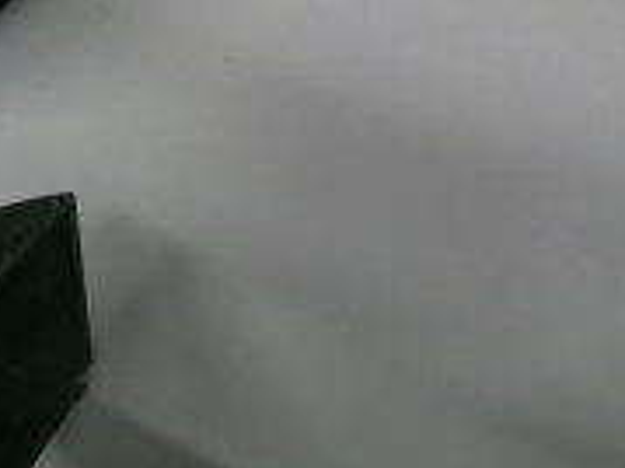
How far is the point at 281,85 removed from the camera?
4.48 inches

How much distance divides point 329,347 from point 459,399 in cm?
1.8

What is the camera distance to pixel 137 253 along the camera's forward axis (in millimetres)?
107

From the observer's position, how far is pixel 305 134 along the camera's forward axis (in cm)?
11.1

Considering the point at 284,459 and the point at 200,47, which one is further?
the point at 200,47

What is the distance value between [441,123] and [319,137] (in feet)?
0.059

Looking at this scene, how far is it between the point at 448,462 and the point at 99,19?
8.4 cm

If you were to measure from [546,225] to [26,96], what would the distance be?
0.260 feet

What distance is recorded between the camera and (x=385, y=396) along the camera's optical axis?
97mm

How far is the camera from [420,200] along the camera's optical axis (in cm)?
10.5

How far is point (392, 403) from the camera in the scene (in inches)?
3.82

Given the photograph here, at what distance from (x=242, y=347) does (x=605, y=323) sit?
47mm

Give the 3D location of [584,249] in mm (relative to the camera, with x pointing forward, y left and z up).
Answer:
(101, -37, -2)

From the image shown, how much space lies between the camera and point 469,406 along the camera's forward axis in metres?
0.096

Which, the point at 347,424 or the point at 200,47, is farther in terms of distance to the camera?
the point at 200,47

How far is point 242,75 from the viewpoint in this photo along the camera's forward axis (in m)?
0.115

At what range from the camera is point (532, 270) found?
0.331ft

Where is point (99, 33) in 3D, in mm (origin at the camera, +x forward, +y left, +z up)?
(120, 33, 32)

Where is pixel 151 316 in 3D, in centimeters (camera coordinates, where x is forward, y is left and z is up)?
(10.4, 2.1, -1.1)
